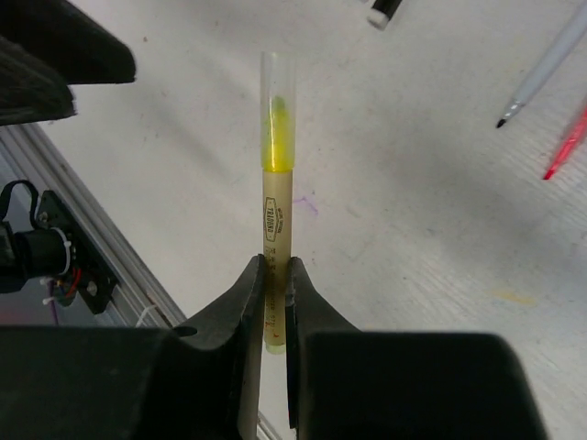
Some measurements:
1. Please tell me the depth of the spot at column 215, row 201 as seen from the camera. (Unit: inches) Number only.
13.8
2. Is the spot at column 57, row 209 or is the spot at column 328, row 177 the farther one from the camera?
spot at column 57, row 209
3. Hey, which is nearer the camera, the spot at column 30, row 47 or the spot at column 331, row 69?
spot at column 30, row 47
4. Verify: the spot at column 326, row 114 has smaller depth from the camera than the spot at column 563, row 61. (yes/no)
No
